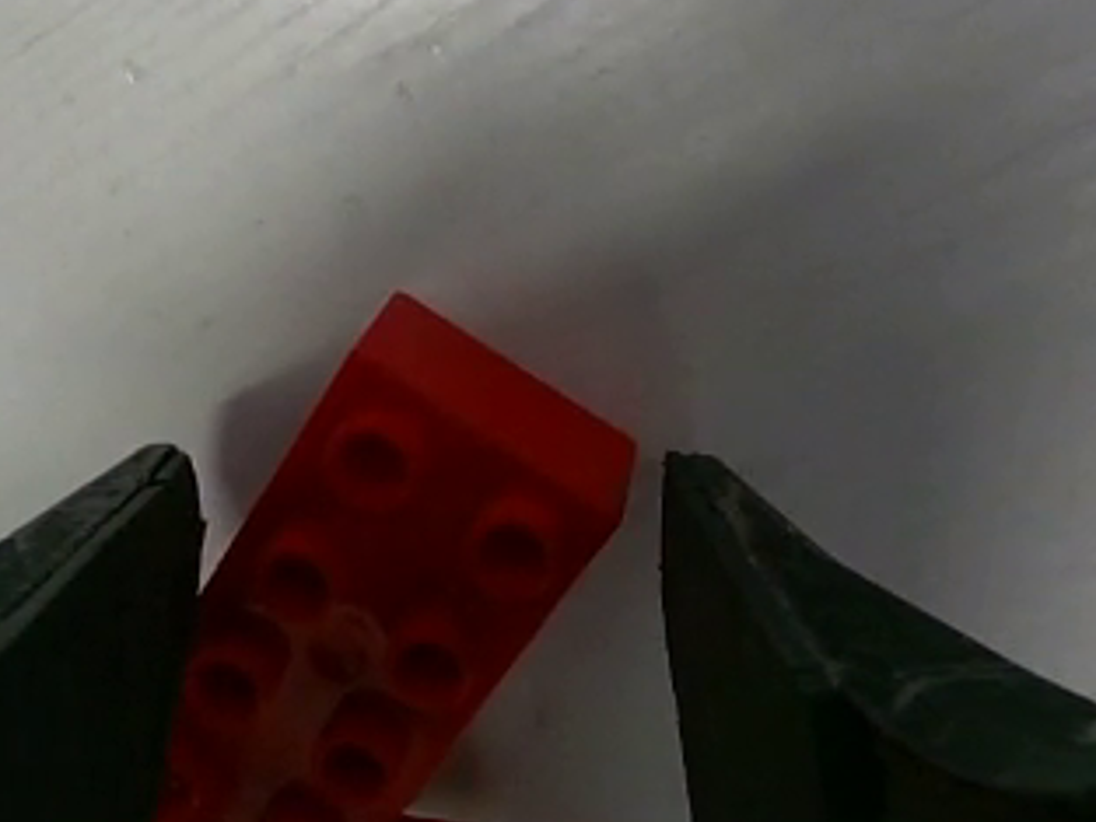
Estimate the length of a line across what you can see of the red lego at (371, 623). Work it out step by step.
Actual size: about 2.9 cm
Edge pixels: (239, 539), (484, 695)
Size in pixels = sqrt((484 - 239)^2 + (695 - 539)^2) = 290 px
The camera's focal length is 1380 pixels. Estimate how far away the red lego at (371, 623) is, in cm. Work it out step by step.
Distance = focal length * actual size / size in pixels = 1380 * 2.9 / 290 = 13.8 cm
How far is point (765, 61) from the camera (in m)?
0.134
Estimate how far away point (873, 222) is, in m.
0.137
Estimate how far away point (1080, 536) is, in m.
0.144
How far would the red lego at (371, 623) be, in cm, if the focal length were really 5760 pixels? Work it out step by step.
Distance = focal length * actual size / size in pixels = 5760 * 2.9 / 290 = 57.6 cm
